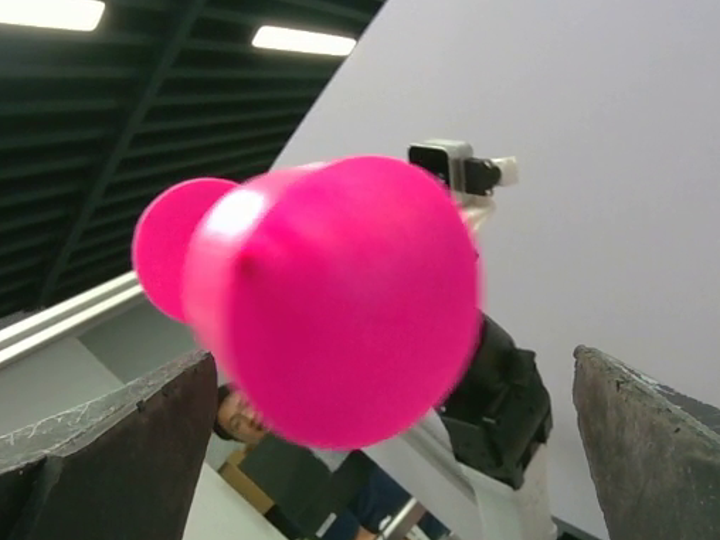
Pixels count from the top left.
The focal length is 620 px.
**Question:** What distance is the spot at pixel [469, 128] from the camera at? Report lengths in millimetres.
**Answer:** 736 mm.

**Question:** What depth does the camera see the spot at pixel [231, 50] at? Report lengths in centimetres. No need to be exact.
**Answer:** 276 cm.

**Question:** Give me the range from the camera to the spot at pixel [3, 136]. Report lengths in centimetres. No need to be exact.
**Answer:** 213 cm.

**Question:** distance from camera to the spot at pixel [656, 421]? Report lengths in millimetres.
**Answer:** 96 mm.

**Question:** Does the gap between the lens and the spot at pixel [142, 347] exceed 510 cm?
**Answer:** No.

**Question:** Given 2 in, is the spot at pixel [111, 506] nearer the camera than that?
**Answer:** No.

